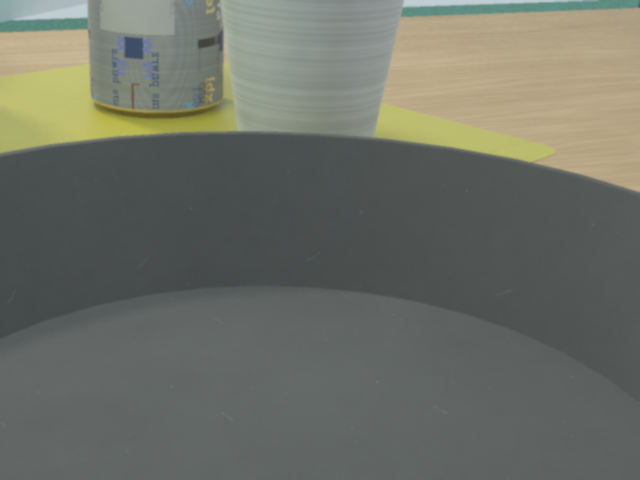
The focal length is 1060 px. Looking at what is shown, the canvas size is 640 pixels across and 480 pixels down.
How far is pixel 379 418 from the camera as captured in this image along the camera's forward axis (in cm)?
25.2

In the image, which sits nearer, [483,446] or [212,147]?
[483,446]

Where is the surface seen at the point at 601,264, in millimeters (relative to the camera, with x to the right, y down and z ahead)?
(77, 7, 289)

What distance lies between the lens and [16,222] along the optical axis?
0.293 m

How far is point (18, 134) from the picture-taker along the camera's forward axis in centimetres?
47.2

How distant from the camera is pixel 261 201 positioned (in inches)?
12.77

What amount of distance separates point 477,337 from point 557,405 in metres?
0.039

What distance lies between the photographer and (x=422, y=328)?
0.978 ft

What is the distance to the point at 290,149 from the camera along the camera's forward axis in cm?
32.7

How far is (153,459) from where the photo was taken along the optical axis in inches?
9.11

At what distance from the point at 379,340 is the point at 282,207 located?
0.191ft

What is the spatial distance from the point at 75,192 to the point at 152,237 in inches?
1.03

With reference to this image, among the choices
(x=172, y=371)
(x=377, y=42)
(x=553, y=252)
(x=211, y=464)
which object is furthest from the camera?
(x=377, y=42)

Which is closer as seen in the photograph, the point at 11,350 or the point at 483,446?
the point at 483,446

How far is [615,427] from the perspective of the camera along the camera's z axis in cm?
25.3

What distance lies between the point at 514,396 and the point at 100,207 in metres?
0.131

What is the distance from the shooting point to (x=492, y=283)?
30.6 centimetres

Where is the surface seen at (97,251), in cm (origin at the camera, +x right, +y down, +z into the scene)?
(-6.4, 0.3, 30.5)

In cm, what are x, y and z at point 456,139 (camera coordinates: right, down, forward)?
(6.4, -4.7, 49.7)

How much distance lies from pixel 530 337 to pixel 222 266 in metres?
0.094

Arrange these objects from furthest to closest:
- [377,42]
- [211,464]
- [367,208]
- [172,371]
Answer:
[377,42] > [367,208] > [172,371] > [211,464]

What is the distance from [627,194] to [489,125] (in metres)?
0.239
